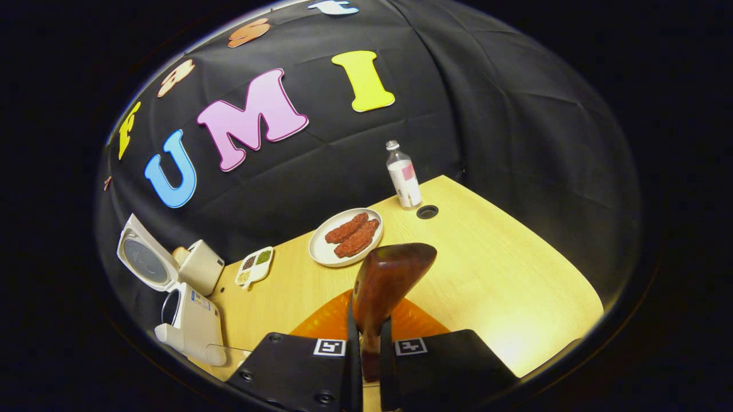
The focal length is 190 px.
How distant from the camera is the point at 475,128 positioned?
573mm

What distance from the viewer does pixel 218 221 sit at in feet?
1.83

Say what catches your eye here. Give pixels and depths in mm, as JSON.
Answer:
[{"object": "table", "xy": [515, 269], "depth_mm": 211}, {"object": "wooden spoon", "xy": [384, 280], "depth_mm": 73}]

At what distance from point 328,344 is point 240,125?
2.215 feet

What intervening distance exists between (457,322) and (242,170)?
2.385ft

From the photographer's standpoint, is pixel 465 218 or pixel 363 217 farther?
pixel 363 217

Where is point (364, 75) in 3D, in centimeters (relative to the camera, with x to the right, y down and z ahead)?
(-1.0, -53.3, 47.1)

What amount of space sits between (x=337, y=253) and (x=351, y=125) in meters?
0.46

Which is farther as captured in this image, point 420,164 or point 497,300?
point 420,164

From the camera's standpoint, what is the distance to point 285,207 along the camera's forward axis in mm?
620

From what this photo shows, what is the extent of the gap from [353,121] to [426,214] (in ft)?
1.36

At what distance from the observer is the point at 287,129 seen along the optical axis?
1.641 ft

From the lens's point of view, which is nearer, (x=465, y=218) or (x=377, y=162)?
(x=465, y=218)

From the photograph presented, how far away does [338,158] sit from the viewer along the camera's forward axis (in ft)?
1.95

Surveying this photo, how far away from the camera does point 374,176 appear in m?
0.66

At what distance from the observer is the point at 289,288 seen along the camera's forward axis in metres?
0.37

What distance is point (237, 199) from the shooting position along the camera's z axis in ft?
1.81

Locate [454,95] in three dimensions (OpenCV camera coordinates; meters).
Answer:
(0.357, -0.534, 0.544)
